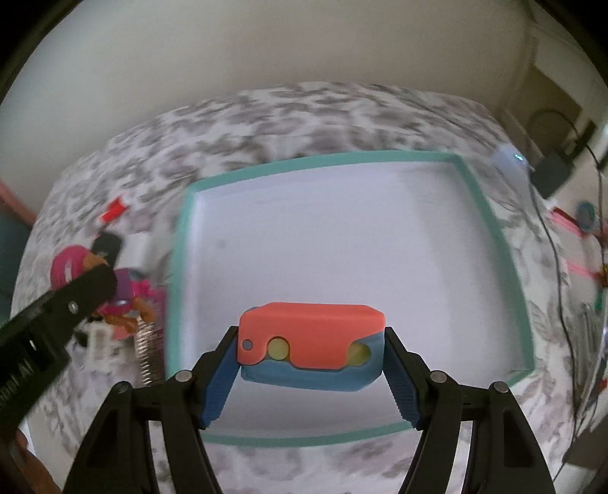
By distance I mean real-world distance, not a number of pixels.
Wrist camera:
The point at (183, 138) and the point at (388, 428) are 43.7 centimetres apart.
The scene depth at the point at (401, 228) is 19.6 centimetres.
The actual distance between the point at (401, 228) and the point at (239, 312) is close to 15.7 centimetres.
Seen from the camera, the point at (196, 382) lies at a depth of 6.9 centimetres.
Between the point at (260, 268) and the point at (238, 402), the one closer to the camera is the point at (238, 402).
